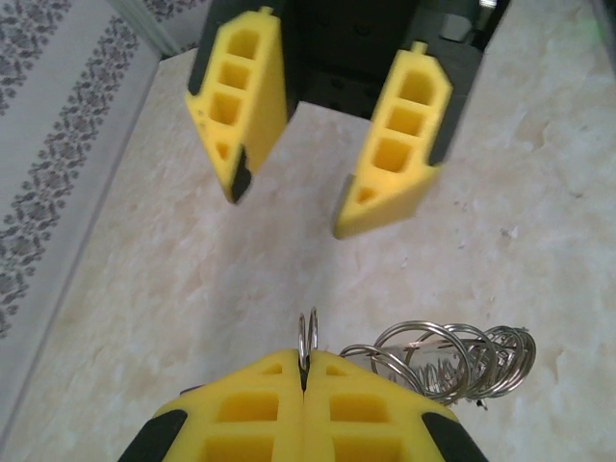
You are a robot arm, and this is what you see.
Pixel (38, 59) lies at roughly 61 centimetres from the camera.
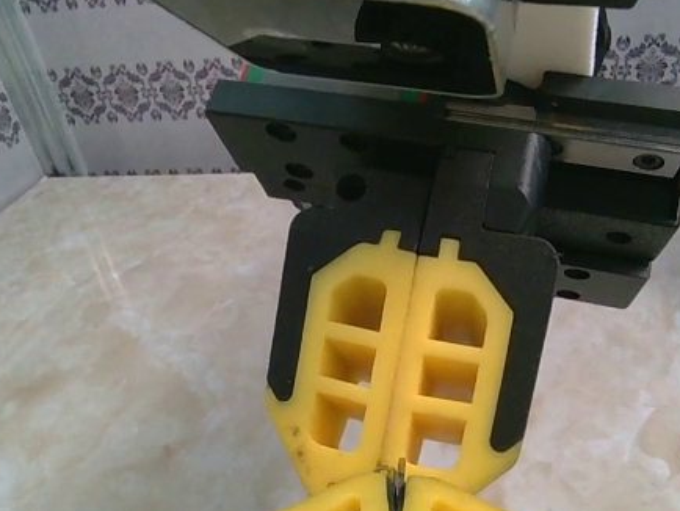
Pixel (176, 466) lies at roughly 36 centimetres from the camera.
